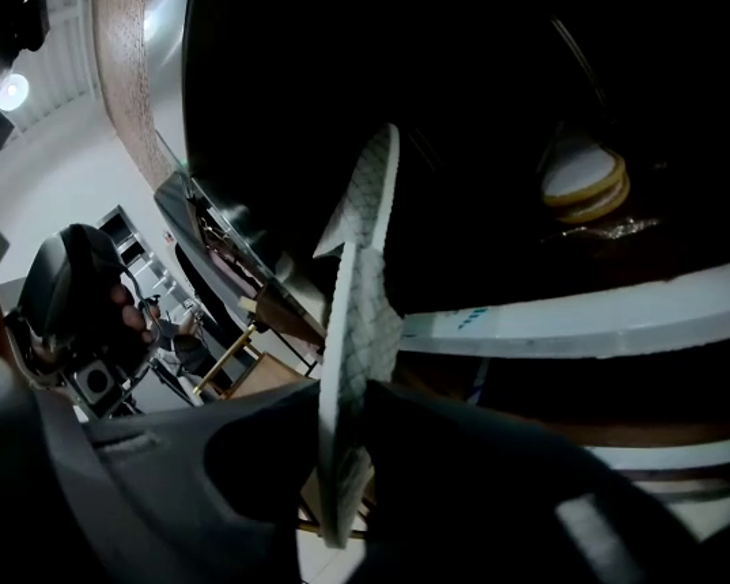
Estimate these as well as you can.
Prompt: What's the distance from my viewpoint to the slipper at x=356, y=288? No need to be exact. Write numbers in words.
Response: Nine centimetres

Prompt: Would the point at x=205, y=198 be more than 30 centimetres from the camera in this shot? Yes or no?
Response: No

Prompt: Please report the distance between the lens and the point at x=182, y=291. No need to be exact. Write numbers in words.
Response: Two hundred twenty centimetres

